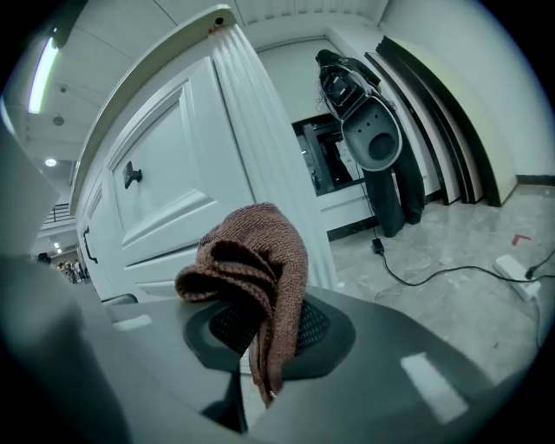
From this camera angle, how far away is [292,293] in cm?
7.3

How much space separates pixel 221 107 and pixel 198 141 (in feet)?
0.134

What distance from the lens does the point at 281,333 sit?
0.213 ft

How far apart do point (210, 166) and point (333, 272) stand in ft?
0.499

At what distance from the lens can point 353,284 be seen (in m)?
0.497

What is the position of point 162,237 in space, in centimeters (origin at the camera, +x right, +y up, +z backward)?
(-13.7, -2.5, -12.6)

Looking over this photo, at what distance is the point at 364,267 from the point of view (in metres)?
0.571

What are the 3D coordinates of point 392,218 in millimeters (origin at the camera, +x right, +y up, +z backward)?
(756, -17, -701)

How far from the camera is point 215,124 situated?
103 mm

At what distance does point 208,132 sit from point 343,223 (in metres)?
1.129

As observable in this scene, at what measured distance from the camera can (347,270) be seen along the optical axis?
61.3 centimetres

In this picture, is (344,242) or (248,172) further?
(344,242)

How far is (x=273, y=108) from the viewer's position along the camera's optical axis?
3.82 inches

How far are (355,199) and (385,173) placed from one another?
0.362 m

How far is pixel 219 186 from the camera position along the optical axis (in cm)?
11.0

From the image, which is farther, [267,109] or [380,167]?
[380,167]

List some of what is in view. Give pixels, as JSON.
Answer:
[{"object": "cloth", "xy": [256, 270]}, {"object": "dark appliance", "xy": [368, 131]}]

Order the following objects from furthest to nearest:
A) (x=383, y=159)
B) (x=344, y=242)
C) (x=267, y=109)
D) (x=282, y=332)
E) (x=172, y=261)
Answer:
1. (x=344, y=242)
2. (x=383, y=159)
3. (x=172, y=261)
4. (x=267, y=109)
5. (x=282, y=332)
